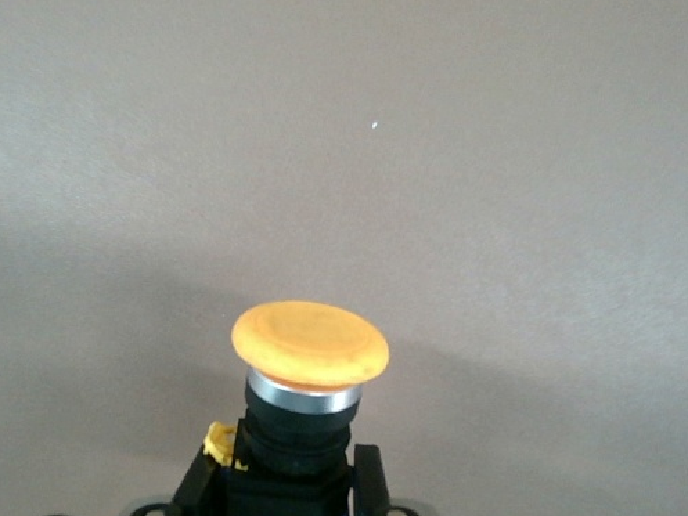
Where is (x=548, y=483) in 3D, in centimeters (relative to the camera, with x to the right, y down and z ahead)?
(9.2, 10.2, 23.8)

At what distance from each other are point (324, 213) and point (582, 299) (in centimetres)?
12.1

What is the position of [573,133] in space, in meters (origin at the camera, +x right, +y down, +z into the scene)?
(0.101, -0.055, 0.244)

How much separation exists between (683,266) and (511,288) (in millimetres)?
77

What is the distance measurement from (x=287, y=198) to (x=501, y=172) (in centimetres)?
9.6

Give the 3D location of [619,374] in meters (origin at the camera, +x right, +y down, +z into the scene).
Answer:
(0.123, 0.052, 0.241)

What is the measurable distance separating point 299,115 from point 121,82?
8.2 cm

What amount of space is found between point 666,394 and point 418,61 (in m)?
0.186

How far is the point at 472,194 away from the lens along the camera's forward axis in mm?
243

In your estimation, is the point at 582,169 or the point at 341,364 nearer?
the point at 341,364

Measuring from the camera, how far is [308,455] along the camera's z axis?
0.416 ft

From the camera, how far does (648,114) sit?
9.65 inches

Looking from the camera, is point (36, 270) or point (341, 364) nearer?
point (341, 364)

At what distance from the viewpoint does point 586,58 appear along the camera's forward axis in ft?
0.805

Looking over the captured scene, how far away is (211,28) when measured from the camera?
24.4 cm

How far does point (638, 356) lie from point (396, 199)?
0.129 meters

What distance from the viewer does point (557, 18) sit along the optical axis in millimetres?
246

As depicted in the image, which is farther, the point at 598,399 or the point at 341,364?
the point at 598,399

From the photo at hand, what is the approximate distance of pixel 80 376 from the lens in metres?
0.237

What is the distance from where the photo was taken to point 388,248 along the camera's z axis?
241mm

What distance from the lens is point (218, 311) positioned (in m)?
0.239
